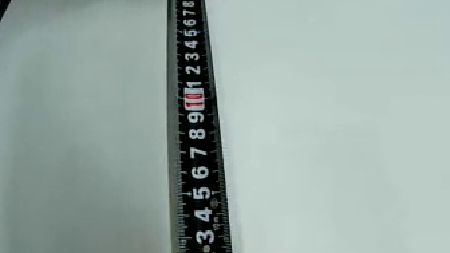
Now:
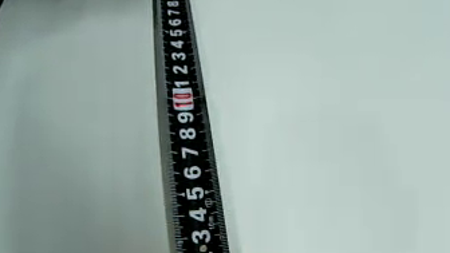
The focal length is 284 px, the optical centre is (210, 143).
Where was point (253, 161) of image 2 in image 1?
[258, 160]
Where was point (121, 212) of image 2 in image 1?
[125, 202]
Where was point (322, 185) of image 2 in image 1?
[323, 188]
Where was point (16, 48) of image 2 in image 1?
[28, 34]
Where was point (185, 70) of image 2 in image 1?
[198, 70]
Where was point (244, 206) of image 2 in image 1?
[247, 204]
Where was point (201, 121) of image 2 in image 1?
[211, 121]
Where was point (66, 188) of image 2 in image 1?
[71, 175]
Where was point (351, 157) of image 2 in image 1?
[353, 163]
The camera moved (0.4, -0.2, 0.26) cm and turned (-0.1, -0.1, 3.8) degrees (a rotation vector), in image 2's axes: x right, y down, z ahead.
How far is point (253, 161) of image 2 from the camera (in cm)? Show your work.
Match in image 1: (258, 160)
Lens distortion: small
With the camera's turn undone = (258, 160) rotated by (0.1, 0.1, -3.8) degrees = (260, 156)
Shift in x = 260 - 253 = 7 px, too small to triangulate
Estimated depth ≈ 14.5 cm
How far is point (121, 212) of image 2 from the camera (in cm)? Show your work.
Match in image 1: (125, 202)
Lens distortion: too large to triangulate
Estimated depth ≈ 13.5 cm
